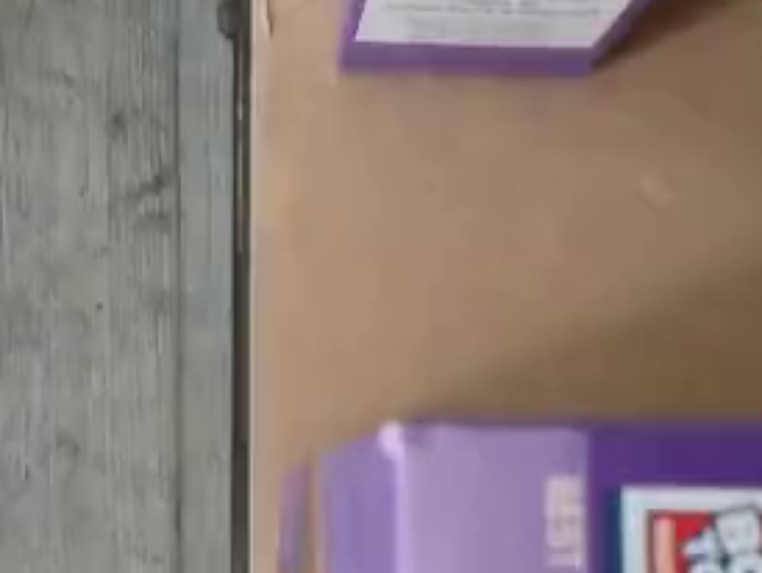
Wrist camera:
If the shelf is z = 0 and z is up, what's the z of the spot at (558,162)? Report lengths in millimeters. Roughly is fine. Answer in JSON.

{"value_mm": 0}

